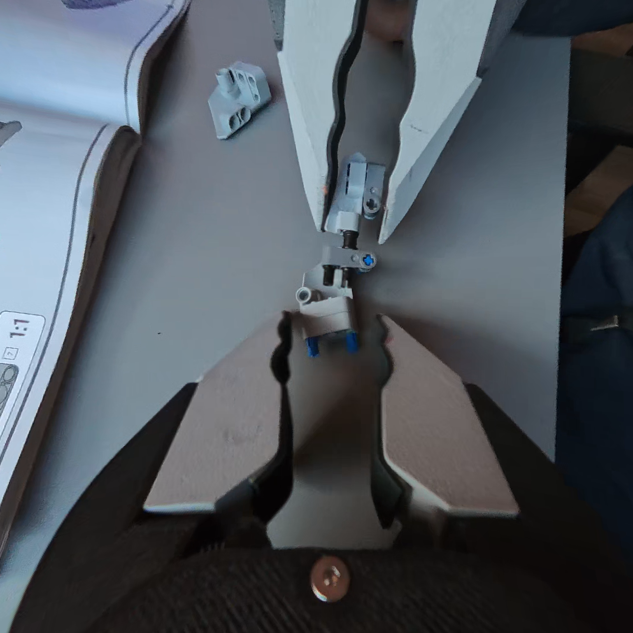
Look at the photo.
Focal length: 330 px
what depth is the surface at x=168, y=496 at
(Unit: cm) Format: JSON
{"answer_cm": 6.3}
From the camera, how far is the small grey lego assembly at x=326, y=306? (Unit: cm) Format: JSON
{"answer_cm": 14.5}
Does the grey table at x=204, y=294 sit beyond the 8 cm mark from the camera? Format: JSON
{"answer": true}
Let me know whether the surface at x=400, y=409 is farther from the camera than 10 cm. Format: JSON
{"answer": false}
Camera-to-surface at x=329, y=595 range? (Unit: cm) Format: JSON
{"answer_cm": 4.8}
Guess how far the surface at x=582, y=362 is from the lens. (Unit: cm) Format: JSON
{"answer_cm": 21.4}
